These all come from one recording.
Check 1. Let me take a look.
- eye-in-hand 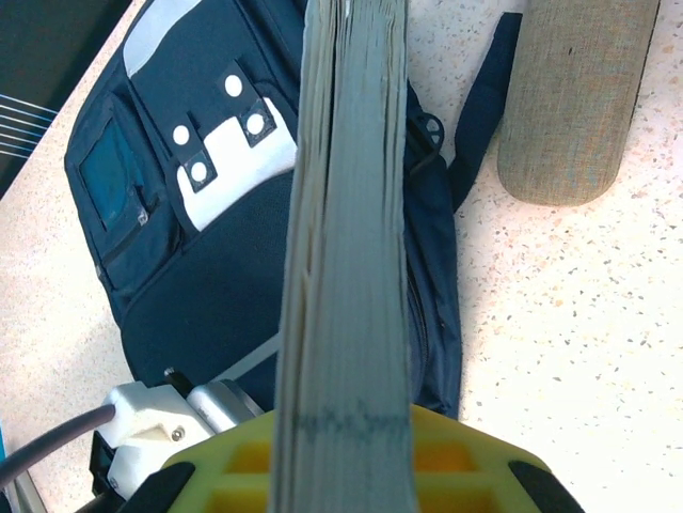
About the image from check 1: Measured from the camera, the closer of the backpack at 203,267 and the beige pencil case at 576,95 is the beige pencil case.
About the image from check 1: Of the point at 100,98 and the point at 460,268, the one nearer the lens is the point at 460,268.
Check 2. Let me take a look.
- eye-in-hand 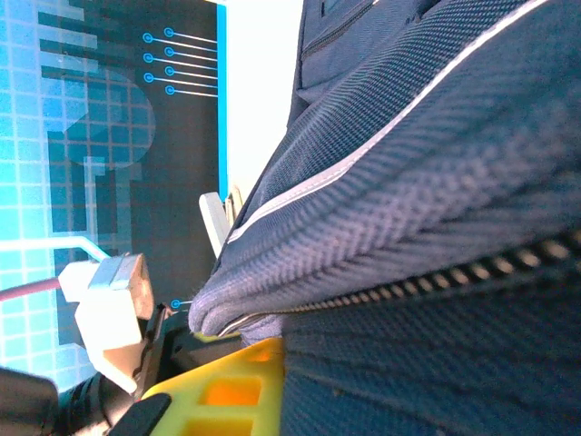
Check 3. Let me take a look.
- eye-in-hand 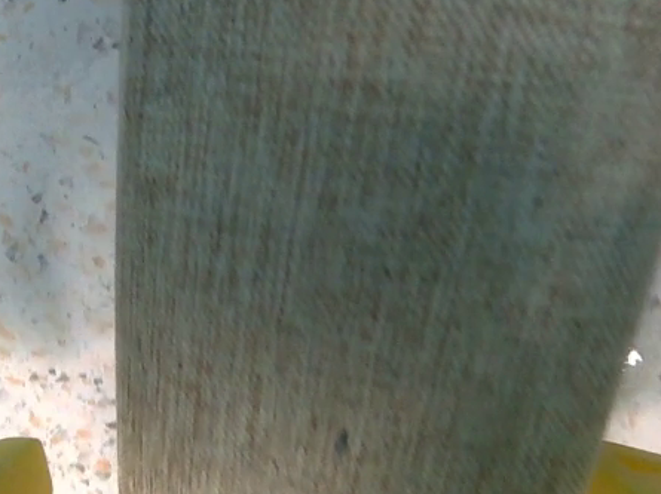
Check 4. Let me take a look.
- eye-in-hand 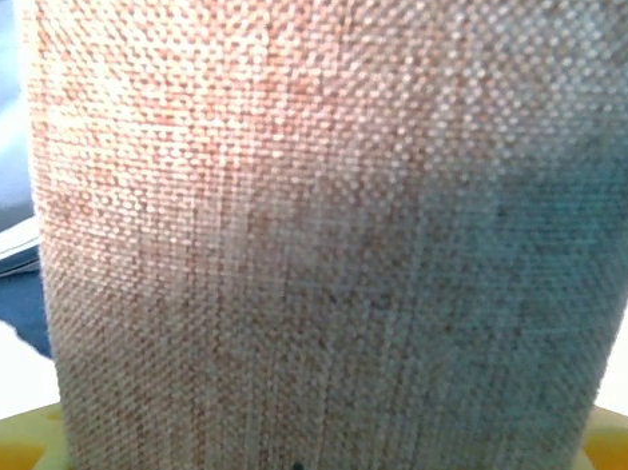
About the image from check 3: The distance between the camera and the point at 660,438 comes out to 0.105m.
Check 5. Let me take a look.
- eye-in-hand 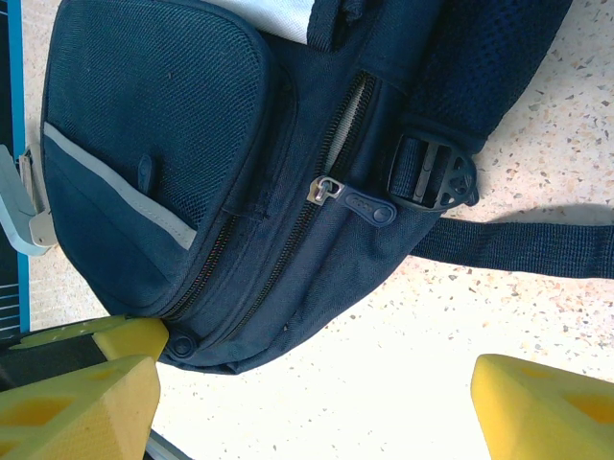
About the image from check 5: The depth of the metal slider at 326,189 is 0.161m.
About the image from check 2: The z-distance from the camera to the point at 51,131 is 0.609m.
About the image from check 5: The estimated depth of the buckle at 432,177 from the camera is 0.155m.
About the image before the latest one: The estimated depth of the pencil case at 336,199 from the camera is 0.050m.
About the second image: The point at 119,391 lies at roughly 0.224m from the camera.
